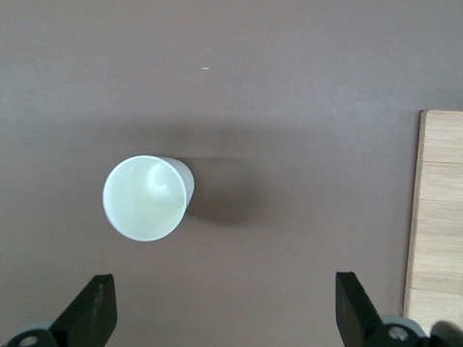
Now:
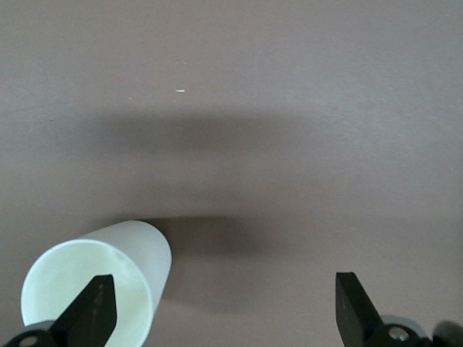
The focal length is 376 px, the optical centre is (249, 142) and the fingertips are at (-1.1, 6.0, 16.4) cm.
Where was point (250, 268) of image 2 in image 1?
[250, 195]
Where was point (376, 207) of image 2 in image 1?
[338, 154]
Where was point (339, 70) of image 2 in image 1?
[316, 57]
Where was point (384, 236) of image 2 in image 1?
[343, 174]
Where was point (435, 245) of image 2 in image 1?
[378, 182]
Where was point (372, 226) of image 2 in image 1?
[335, 167]
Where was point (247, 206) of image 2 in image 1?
[249, 151]
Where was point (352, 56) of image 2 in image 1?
[326, 48]
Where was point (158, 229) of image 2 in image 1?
[186, 165]
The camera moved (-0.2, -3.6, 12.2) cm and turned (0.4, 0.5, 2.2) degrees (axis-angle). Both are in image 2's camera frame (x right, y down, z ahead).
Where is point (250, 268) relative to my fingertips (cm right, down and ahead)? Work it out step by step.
Same point in image 1: (250, 195)
Lens distortion: small
Without the rotation = (250, 195) rotated by (-0.4, -0.5, -2.2) degrees = (249, 198)
Shift in y = 198 - 268 = -70 px
Pixels from centre = 198 - 142 = 56 px
Depth = (focal length × move down - pixels from centre × move ahead) / shift = (376 × (-3.6) - 56 × 12.2) / (-70) = (-1353.6 - 683.2) / (-70) = -2036.8 / (-70) = 29.1 cm
Right of the camera = (x - centre x) × depth / focal length = (250 - 249) × 29.1 / 376 = 0.1 cm
Down from the camera = (y - centre y) × depth / focal length = (268 - 142) × 29.1 / 376 = 9.8 cm
From the fingertips = (right, down, depth) - fingertips = (0.1, 9.8, 29.1) - (-1.1, 6.0, 16.4) = (1.2, 3.8, 12.7) cm
Between the fingers? no
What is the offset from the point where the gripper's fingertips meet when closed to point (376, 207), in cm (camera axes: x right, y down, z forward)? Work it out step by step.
Same point in image 1: (338, 154)
Lens distortion: small
Without the rotation = (338, 154) rotated by (-0.4, -0.5, -2.2) degrees = (335, 153)
Shift in y = 153 - 207 = -54 px
Pixels from centre = 153 - 142 = 11 px
Depth = (focal length × move down - pixels from centre × move ahead) / shift = (376 × (-3.6) - 11 × 12.2) / (-54) = (-1353.6 - 134.2) / (-54) = -1487.8 / (-54) = 27.6 cm
Right of the camera = (x - centre x) × depth / focal length = (376 - 249) × 27.6 / 376 = 9.3 cm
Down from the camera = (y - centre y) × depth / focal length = (207 - 142) × 27.6 / 376 = 4.8 cm
From the fingertips = (right, down, depth) - fingertips = (9.3, 4.8, 27.6) - (-1.1, 6.0, 16.4) = (10.4, -1.2, 11.2) cm
Between the fingers? no
